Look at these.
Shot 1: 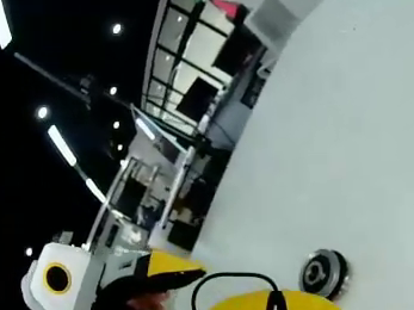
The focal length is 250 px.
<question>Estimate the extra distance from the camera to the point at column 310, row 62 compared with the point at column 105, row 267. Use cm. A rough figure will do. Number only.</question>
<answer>31</answer>
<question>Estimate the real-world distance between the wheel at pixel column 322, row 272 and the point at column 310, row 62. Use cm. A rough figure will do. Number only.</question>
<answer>50</answer>
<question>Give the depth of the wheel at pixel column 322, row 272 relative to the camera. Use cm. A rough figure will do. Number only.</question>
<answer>15</answer>
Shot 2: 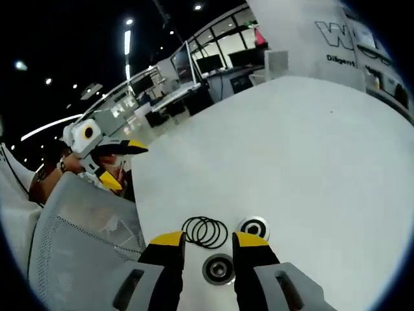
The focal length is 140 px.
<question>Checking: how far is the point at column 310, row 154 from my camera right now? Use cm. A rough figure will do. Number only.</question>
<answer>21</answer>
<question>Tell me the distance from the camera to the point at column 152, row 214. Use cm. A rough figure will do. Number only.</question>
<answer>24</answer>
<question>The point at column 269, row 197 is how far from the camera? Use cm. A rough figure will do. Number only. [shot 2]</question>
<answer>19</answer>
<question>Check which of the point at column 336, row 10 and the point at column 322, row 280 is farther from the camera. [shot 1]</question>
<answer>point at column 336, row 10</answer>
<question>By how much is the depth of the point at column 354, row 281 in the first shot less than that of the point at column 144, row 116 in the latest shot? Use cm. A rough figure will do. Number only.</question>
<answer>301</answer>
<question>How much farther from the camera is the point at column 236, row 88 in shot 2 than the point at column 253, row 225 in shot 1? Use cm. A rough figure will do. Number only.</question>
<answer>145</answer>
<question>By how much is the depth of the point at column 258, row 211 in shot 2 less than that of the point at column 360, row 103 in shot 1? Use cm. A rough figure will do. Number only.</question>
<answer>7</answer>
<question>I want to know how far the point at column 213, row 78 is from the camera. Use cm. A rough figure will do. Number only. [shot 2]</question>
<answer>178</answer>
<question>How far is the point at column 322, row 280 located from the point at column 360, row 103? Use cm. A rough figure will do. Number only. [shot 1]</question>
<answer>21</answer>
